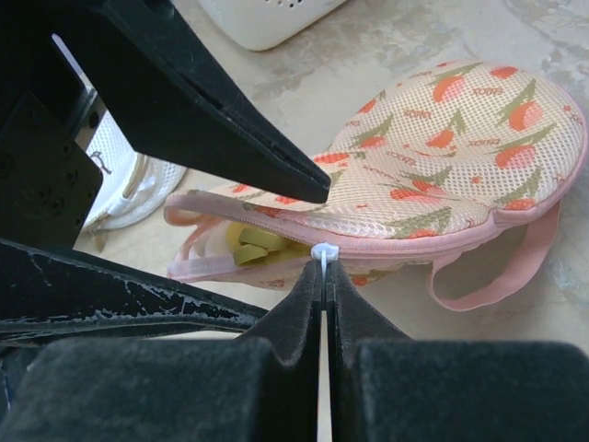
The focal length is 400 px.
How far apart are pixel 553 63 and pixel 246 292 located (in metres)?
0.331

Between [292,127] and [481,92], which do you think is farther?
[292,127]

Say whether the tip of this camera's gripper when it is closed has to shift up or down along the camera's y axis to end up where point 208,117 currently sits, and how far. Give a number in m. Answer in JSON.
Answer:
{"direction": "up", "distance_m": 0.047}

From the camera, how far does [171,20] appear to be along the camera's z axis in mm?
104

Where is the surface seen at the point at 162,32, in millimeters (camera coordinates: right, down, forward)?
(-32, -46, 101)

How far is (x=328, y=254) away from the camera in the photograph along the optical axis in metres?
0.143

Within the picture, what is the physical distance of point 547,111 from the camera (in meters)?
0.243

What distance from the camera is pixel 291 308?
97 millimetres

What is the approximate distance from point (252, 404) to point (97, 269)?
67mm

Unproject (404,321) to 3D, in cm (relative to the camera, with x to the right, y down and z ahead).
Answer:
(8.1, 7.4, 28.4)

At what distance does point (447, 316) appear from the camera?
0.274 metres

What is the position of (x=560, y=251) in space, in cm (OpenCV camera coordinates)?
(18.7, 2.2, 26.2)

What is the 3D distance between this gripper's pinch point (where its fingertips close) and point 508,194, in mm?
130

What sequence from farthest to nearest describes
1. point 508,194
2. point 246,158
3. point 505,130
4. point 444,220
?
point 505,130, point 508,194, point 444,220, point 246,158

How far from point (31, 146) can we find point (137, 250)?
0.317 metres

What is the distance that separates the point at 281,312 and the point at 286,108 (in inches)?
14.02

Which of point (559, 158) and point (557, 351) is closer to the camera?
point (557, 351)

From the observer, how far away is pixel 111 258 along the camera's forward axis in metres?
0.421

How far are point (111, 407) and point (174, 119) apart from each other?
0.103m

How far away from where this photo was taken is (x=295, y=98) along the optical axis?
422 mm

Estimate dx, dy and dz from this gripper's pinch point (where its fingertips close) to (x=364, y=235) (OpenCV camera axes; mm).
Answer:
(16, -12, 4)

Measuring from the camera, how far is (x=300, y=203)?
0.556ft

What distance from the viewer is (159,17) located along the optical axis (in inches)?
3.96

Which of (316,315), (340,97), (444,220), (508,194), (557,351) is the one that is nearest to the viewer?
(557,351)

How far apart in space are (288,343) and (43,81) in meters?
0.109

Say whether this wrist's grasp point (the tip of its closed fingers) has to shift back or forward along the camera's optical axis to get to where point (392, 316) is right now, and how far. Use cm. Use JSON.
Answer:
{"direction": "forward", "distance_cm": 14.0}
